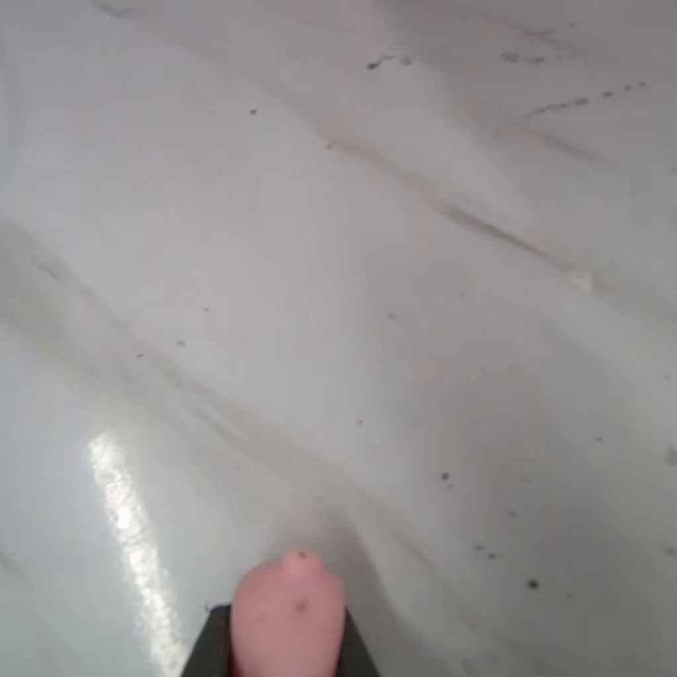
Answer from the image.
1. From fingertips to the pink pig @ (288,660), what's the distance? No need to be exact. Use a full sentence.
From the fingertips, the distance to the pink pig @ (288,660) comes to 2 centimetres.
